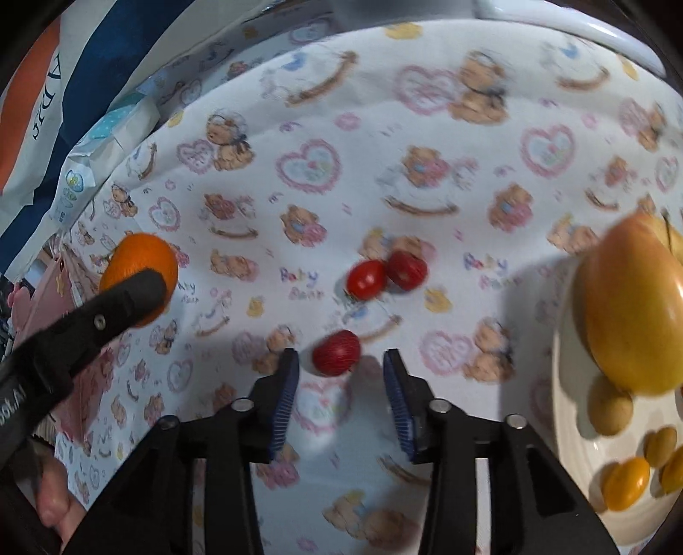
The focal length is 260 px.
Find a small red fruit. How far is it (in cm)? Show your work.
Pixel: (337, 353)
Opposite edges: (314, 366), (360, 341)
Apparent size = √((360 - 314)² + (366 - 341)²) = 52 px
Real size ≈ 2.9 cm
Distance from the camera = focal length × real size / apparent size = 260 × 2.9 / 52 = 14.5 cm
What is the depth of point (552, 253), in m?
0.133
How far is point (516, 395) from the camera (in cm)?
10.4
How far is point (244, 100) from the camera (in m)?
0.099
